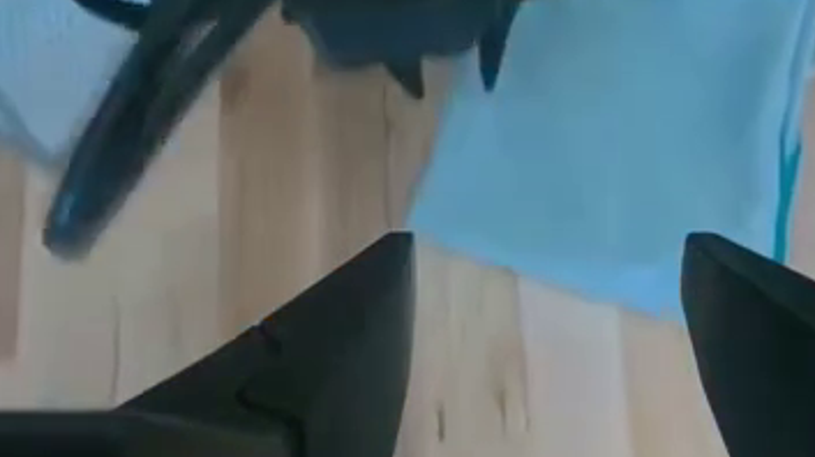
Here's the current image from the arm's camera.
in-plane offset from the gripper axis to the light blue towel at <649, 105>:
right by 7.0 cm, then down by 5.5 cm
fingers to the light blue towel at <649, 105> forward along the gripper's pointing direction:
23.8 cm
